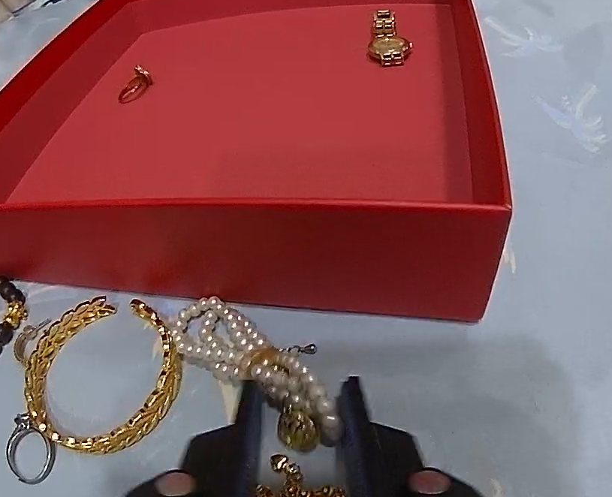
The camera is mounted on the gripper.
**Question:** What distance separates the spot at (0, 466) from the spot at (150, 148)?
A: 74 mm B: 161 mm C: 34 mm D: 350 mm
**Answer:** B

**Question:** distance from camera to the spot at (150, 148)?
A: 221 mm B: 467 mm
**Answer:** A

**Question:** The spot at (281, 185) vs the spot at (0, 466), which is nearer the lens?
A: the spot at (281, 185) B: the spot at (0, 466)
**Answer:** B

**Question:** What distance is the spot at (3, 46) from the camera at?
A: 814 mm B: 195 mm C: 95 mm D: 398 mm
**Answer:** D

